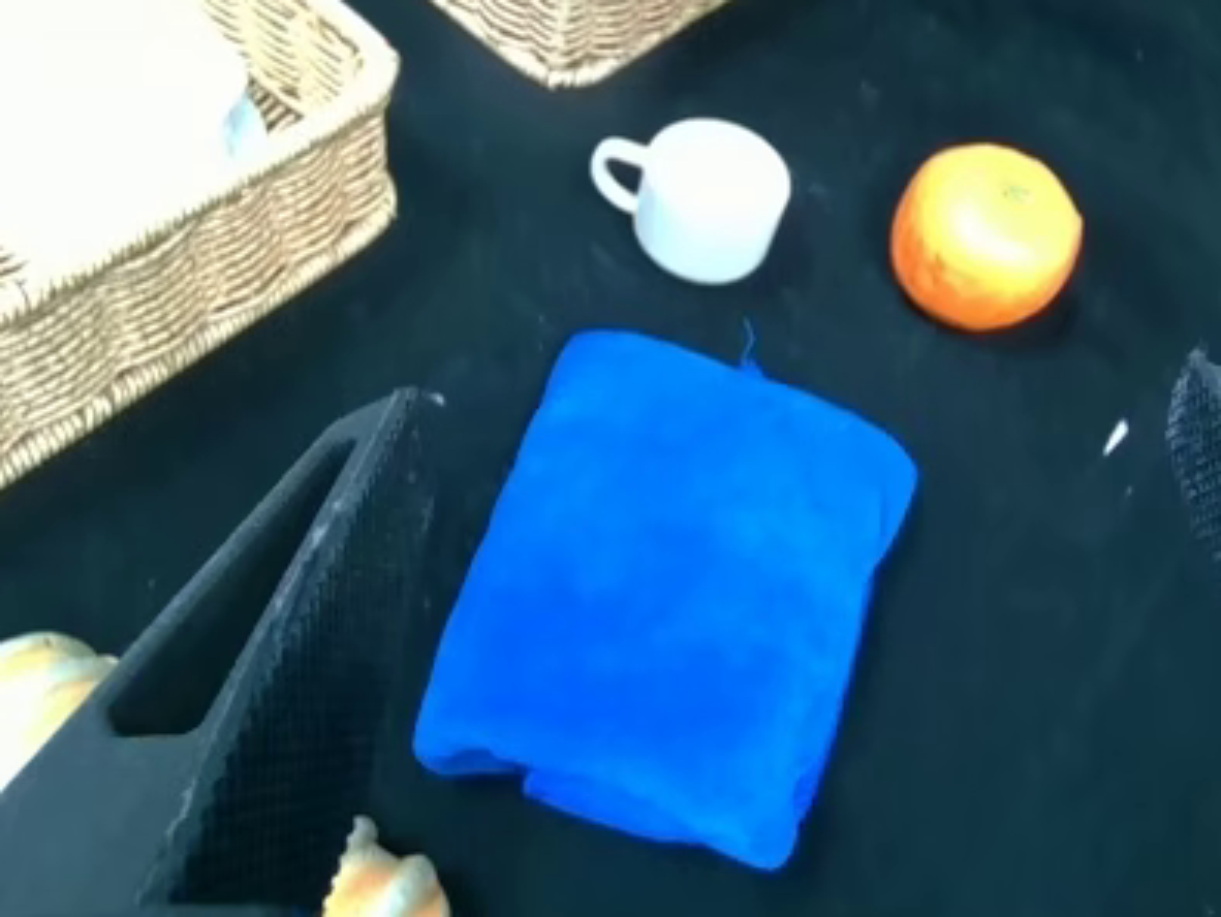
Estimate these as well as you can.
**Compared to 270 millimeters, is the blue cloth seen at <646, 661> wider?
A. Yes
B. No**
B

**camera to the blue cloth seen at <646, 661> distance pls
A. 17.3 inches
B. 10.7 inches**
B

